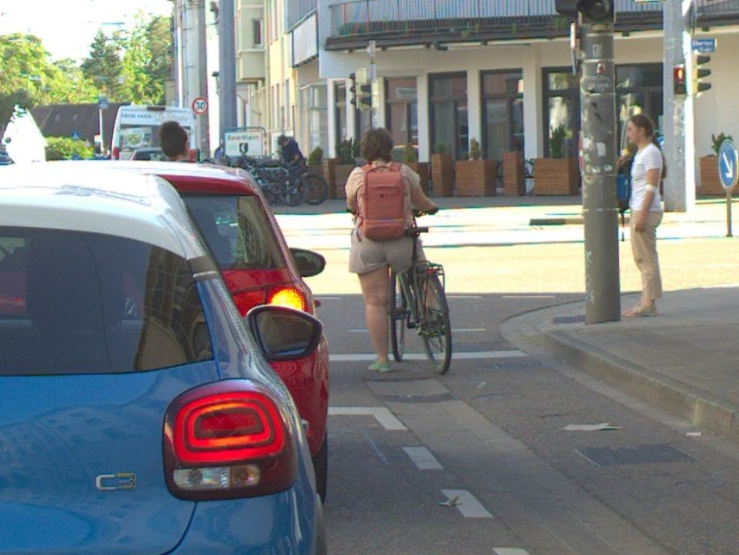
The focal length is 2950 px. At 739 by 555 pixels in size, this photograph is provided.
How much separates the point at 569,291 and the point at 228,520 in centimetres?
2307

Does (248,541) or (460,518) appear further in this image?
(460,518)

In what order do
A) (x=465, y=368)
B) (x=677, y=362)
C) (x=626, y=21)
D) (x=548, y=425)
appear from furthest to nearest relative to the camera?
(x=626, y=21)
(x=465, y=368)
(x=677, y=362)
(x=548, y=425)

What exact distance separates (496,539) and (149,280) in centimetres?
605

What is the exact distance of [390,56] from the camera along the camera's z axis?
7404cm

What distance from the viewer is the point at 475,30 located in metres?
68.3

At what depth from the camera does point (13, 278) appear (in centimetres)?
576

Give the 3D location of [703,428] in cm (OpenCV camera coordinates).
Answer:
(179, 80, 1595)

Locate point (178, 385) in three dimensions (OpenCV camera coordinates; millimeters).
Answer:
(-367, 204, 5668)

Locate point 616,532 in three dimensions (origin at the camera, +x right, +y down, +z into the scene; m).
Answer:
(1.01, 1.03, 12.13)

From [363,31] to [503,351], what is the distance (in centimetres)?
5268

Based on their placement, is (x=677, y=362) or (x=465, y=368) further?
(x=465, y=368)

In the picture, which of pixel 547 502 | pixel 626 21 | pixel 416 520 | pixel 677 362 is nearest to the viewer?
pixel 416 520

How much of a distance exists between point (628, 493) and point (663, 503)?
1.78ft

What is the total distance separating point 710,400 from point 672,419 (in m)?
0.31

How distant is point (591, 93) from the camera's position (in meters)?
70.0

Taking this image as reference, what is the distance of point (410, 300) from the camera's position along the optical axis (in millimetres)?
20445

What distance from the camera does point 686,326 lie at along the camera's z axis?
2254 cm

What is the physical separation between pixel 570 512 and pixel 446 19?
6142cm

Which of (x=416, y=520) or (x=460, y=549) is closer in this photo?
(x=460, y=549)

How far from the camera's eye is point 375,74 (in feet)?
256

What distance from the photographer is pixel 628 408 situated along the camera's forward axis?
1737 cm

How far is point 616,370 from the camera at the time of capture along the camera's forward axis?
63.9 ft
